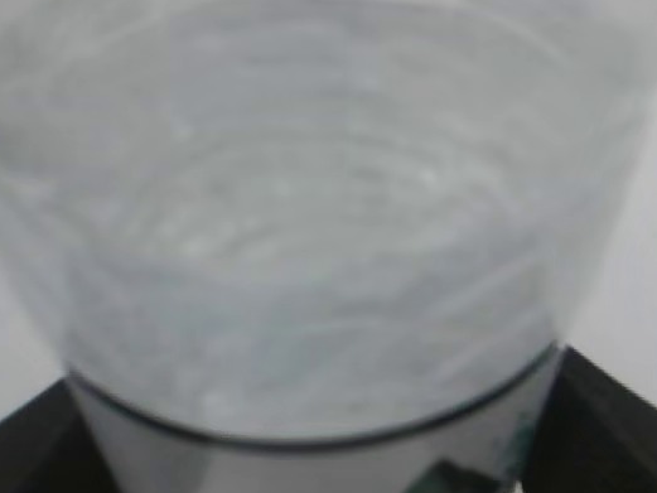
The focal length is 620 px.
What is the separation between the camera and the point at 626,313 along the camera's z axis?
0.217 m

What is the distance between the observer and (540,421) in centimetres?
10.3

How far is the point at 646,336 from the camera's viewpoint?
8.24 inches

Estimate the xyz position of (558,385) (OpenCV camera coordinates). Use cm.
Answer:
(3.5, 2.1, 9.5)

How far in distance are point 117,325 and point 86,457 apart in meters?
0.143

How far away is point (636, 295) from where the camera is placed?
0.223 meters

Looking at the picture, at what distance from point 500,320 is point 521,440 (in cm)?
11.8

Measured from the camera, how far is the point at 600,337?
0.688 feet

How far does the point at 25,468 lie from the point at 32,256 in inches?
7.80

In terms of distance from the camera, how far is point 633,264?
234 mm

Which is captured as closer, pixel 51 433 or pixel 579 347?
pixel 51 433

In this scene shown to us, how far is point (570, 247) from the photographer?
246mm

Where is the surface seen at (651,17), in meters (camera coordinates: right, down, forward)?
(0.187, -0.133, 0.354)

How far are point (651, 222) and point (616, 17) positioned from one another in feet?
0.587

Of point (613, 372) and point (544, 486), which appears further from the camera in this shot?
point (613, 372)

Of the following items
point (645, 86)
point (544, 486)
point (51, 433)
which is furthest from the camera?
point (645, 86)

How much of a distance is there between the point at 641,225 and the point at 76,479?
23.3 centimetres

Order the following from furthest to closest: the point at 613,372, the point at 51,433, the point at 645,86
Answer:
the point at 645,86 → the point at 613,372 → the point at 51,433

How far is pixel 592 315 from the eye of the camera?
0.217 metres

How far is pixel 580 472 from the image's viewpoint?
0.295ft

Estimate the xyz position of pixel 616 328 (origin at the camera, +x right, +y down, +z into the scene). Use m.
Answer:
(0.098, 0.028, 0.212)
